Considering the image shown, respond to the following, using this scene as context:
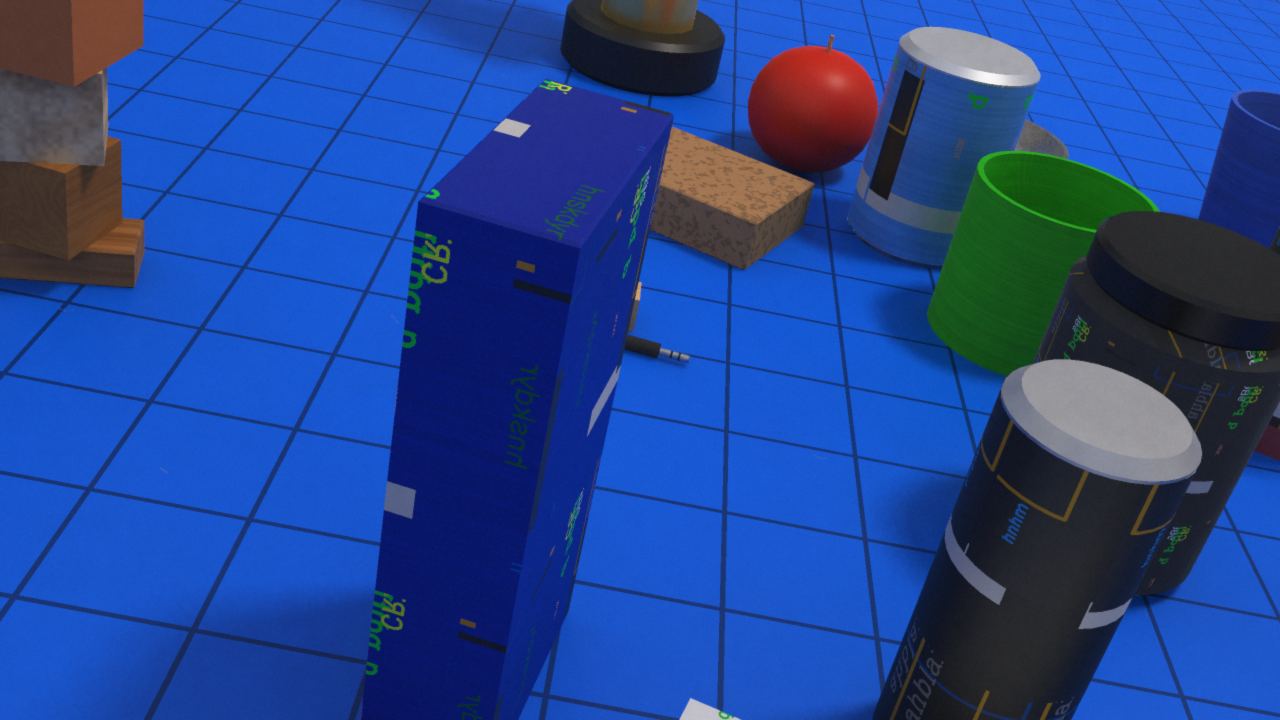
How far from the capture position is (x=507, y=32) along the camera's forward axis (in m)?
0.913

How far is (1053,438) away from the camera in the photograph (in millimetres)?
338

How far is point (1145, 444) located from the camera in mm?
340

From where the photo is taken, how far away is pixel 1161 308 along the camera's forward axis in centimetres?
45.0

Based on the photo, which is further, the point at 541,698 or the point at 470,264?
the point at 541,698

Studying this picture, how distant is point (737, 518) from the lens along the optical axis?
505 millimetres

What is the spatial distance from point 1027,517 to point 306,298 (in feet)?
1.123

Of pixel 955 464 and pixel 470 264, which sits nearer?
pixel 470 264

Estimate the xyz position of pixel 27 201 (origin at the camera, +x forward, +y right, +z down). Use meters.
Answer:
(0.527, -0.239, -0.062)

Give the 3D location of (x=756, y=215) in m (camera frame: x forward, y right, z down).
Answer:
(0.672, 0.058, -0.072)

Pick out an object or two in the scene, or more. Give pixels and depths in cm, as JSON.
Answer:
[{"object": "can", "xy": [937, 138], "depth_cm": 68.1}, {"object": "cube", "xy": [60, 203], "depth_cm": 52.4}]

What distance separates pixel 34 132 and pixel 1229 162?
2.067ft

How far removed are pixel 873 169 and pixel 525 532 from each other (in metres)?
0.445

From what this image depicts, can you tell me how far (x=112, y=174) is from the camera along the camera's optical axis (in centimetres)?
55.0

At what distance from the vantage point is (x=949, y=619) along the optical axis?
1.232ft

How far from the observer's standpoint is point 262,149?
69.2 centimetres

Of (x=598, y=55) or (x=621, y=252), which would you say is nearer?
(x=621, y=252)

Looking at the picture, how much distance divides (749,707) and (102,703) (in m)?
0.191
